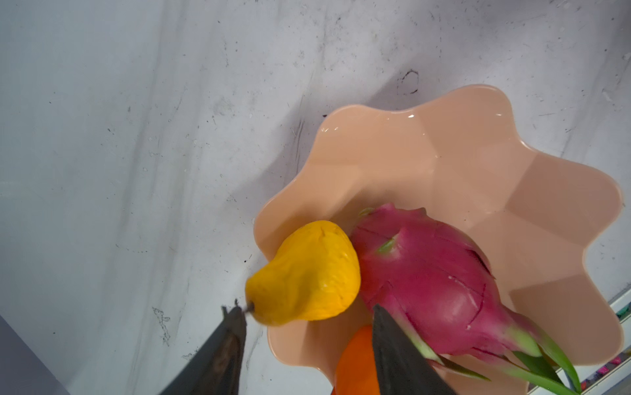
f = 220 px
alignment offset from the gripper's centerline to the orange seen at 356,372:
32 mm to the right / 78 mm down
the fruit bowl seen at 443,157 depth estimate:
188 mm
the fruit bowl L/R of the gripper:
Right
lateral correction for the dragon fruit:
Right
the fruit bowl vertical alignment error from the tool axis, hand camera:
30 mm up
the dragon fruit approach depth from the jaw tips:
39 mm
